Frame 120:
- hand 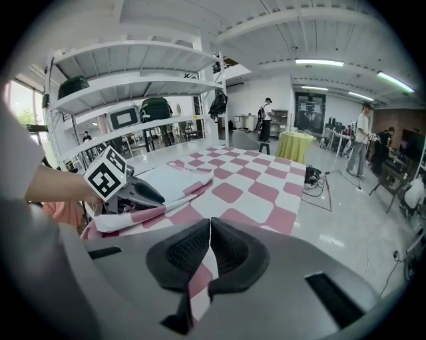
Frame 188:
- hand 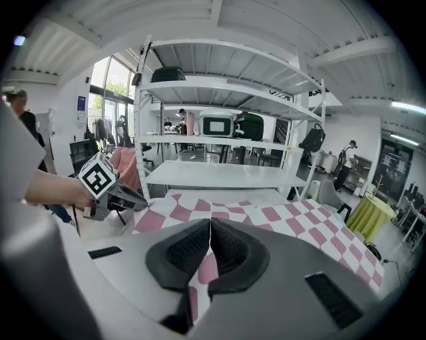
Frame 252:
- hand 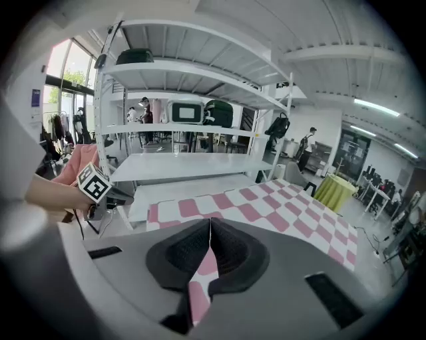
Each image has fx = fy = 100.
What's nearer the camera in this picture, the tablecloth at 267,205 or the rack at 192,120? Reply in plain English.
The tablecloth, I think.

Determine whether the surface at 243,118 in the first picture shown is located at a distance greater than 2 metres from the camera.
yes

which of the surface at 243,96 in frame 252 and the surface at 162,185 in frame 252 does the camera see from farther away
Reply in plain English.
The surface at 162,185 in frame 252 sits farther back.

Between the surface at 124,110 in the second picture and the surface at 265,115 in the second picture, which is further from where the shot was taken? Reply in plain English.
The surface at 124,110 in the second picture is further.

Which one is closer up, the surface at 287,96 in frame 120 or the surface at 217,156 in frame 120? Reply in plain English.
Should be the surface at 217,156 in frame 120.

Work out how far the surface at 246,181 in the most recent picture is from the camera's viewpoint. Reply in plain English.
Approximately 1.8 metres.

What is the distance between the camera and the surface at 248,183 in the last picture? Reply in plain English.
Maybe 1.7 metres.

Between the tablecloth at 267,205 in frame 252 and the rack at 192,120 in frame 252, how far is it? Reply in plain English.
It comes to 0.8 metres.

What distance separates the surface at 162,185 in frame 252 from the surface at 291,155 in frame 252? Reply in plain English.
That's roughly 5.0 metres.

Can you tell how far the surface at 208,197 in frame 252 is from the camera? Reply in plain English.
0.4 metres, roughly.

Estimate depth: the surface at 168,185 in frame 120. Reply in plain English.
I'd estimate 0.4 metres.

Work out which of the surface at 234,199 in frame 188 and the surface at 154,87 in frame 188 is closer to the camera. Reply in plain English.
Pretty sure it's the surface at 154,87 in frame 188.

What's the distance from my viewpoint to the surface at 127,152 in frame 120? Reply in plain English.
About 3.4 metres from the camera.

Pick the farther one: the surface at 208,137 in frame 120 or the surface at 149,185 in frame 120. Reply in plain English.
The surface at 208,137 in frame 120 is the more distant one.

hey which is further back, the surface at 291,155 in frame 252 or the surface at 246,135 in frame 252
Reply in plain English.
The surface at 291,155 in frame 252 is the more distant one.

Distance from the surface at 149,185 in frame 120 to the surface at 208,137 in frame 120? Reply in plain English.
I'd say 1.8 metres.

